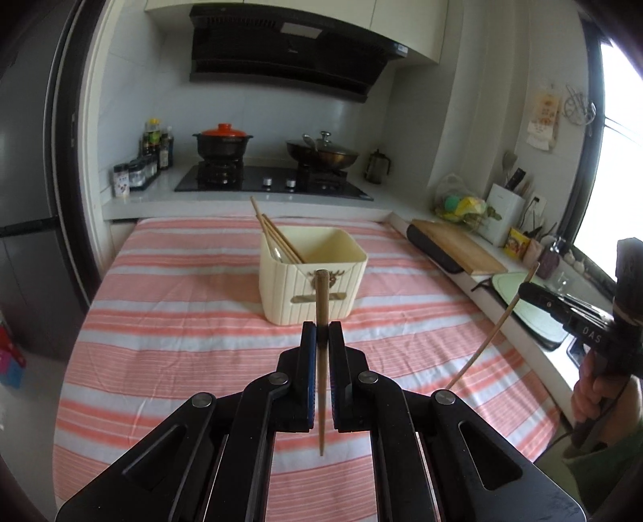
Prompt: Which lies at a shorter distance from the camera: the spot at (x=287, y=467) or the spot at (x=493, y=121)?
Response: the spot at (x=287, y=467)

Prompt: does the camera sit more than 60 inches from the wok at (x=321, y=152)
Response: nope

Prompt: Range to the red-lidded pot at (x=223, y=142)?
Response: around 31.1 inches

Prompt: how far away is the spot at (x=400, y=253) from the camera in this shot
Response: around 28.8 inches

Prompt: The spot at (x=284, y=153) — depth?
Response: around 47.5 inches

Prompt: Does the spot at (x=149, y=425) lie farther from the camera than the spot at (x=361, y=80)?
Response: nope

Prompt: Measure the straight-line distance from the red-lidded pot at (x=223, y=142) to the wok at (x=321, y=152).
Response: around 14.8 inches

